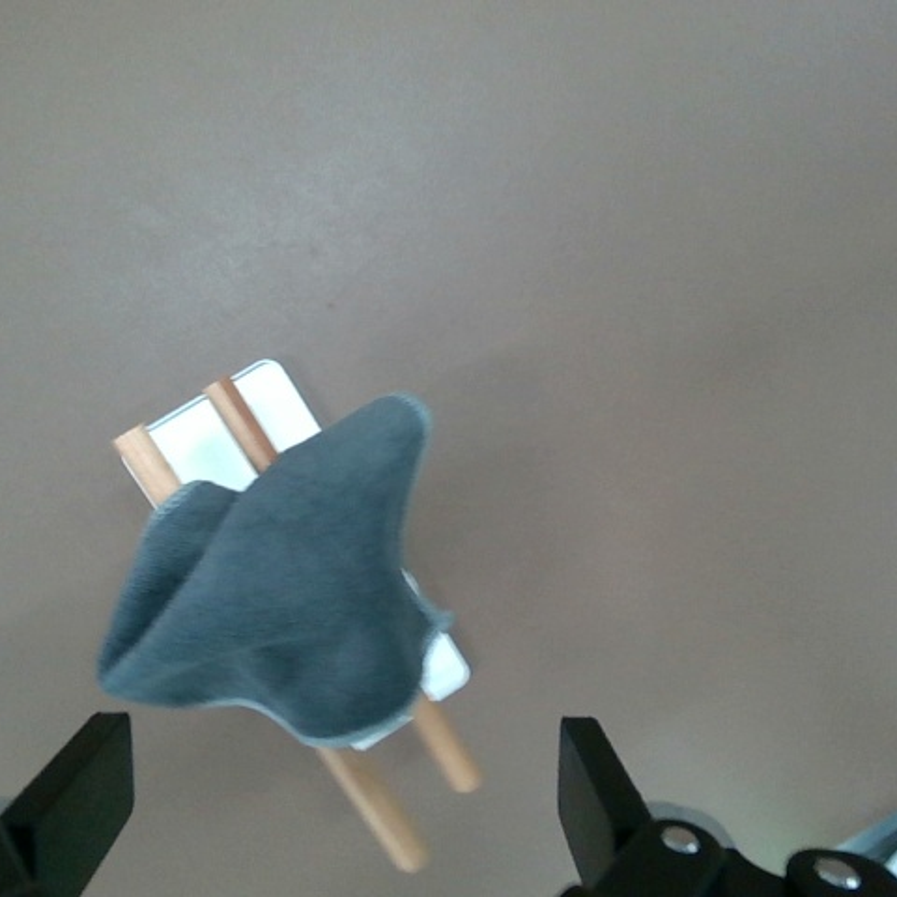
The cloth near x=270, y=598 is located 130 millimetres from the end effector's fingertips.
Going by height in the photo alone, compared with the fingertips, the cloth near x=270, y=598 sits higher.
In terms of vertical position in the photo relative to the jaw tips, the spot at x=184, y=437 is further up.
